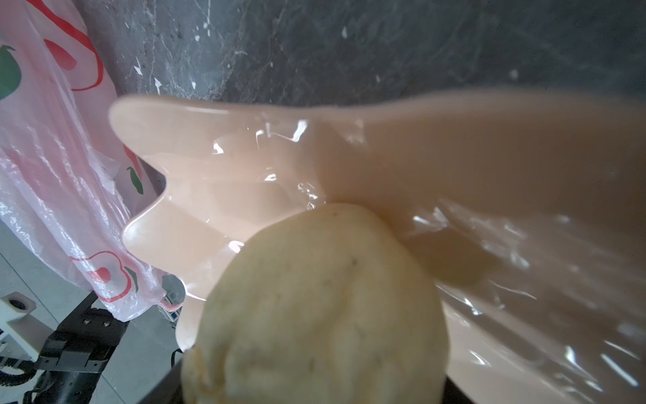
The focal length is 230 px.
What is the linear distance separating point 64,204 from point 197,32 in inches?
6.17

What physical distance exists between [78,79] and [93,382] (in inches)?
13.84

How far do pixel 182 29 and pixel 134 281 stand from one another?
0.22m

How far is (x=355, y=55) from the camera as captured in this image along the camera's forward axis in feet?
0.28

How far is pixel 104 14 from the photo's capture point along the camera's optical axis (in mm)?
168

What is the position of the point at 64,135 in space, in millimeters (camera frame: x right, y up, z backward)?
(-174, 45, -161)

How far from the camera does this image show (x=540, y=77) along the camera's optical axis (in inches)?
2.41

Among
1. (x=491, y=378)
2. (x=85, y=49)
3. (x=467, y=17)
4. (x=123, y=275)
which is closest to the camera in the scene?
(x=467, y=17)

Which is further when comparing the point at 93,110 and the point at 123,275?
the point at 123,275

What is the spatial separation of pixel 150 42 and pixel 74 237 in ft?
0.49

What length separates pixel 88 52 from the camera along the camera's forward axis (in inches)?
7.20

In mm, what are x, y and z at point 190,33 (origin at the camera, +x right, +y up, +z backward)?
(-66, 89, -127)

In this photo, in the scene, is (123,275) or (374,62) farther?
(123,275)

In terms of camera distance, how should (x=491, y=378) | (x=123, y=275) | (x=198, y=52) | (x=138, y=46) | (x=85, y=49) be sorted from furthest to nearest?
(x=123, y=275), (x=85, y=49), (x=138, y=46), (x=198, y=52), (x=491, y=378)

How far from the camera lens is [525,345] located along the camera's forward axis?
85mm

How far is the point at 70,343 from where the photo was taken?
0.28 meters

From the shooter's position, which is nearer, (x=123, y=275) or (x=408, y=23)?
(x=408, y=23)

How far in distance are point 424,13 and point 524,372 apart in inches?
5.07

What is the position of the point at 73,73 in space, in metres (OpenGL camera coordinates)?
(-0.174, 0.090, -0.168)

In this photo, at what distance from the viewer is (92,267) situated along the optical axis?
194 mm

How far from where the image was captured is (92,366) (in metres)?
0.28

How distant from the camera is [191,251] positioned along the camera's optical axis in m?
0.14

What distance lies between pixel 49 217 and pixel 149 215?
11.7cm
